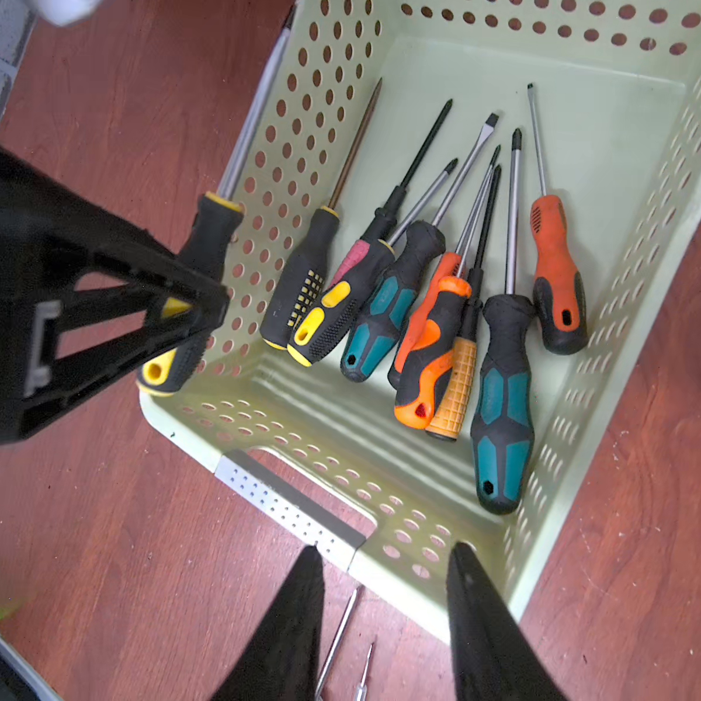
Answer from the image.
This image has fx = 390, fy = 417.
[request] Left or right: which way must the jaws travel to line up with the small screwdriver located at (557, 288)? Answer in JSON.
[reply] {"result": "right"}
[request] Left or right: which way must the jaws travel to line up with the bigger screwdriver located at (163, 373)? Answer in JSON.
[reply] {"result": "left"}
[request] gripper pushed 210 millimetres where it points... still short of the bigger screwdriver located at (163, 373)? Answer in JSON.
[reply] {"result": false}
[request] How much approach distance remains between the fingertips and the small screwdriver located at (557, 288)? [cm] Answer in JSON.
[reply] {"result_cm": 13.9}
